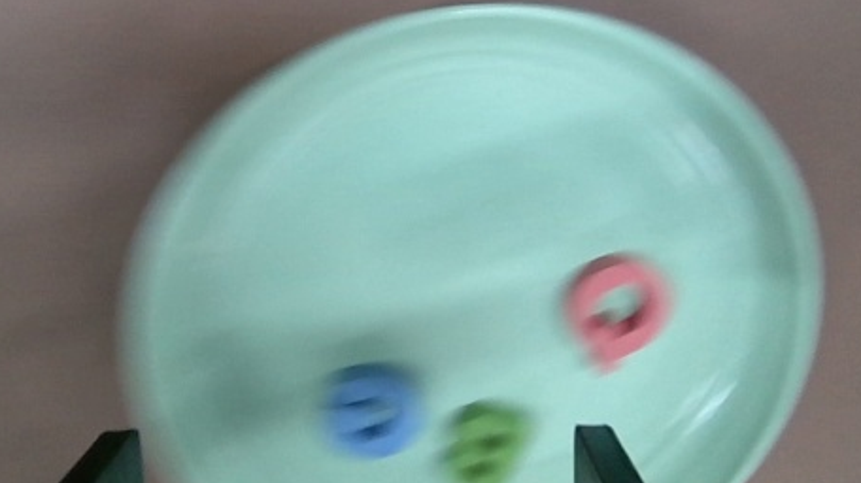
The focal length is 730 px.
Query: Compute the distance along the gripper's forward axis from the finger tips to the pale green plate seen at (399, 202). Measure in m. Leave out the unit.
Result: 0.06
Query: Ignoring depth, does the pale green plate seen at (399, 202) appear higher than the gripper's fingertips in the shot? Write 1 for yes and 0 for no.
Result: 1
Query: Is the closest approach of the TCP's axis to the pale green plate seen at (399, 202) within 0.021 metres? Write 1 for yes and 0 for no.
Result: 0
